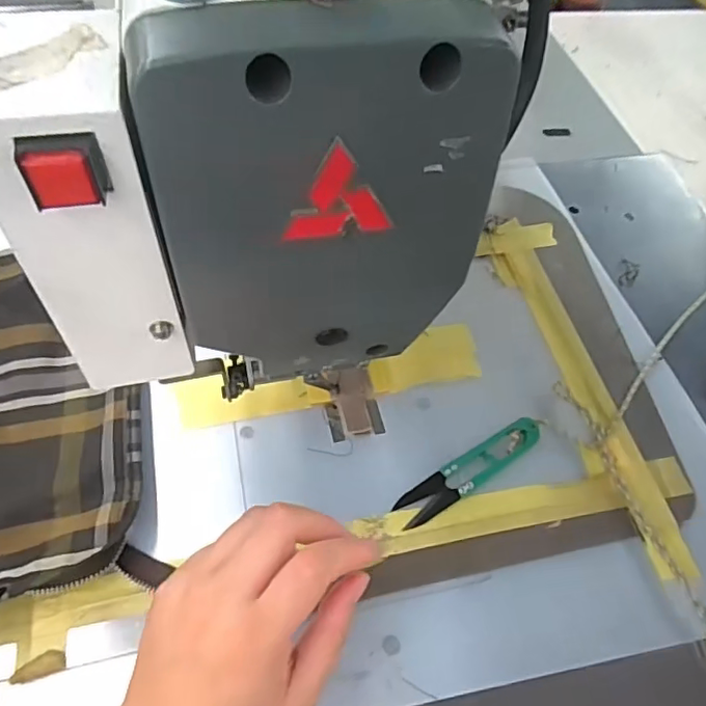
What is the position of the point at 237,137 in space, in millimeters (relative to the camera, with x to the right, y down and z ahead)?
(-33, -61, 166)

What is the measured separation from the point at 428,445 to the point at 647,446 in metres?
0.144

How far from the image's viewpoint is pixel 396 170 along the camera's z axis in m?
0.185

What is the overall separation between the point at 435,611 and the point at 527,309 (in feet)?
0.743

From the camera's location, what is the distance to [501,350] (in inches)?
16.52

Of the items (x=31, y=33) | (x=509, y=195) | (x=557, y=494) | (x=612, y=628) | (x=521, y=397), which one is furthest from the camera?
(x=509, y=195)

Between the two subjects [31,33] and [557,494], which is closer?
[31,33]

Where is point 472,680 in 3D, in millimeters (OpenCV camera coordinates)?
(61, 167, 301)

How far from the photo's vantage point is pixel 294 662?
0.248 metres

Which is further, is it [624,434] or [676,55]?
[676,55]

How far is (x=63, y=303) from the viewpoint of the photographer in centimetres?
20.5

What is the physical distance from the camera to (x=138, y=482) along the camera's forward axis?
1.103 ft

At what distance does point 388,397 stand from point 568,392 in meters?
0.120

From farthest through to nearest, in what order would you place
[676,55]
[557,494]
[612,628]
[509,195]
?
[676,55] > [509,195] > [557,494] > [612,628]

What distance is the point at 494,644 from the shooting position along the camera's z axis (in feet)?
1.020

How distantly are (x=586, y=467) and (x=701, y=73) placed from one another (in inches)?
22.44

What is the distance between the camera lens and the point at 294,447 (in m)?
0.368

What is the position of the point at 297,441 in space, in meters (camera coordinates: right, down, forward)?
(-0.035, 0.056, 0.370)

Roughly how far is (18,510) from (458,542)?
246 millimetres

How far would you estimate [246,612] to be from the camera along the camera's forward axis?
9.01 inches

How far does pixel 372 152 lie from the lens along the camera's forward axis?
7.01 inches

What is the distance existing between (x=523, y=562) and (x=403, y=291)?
7.64 inches
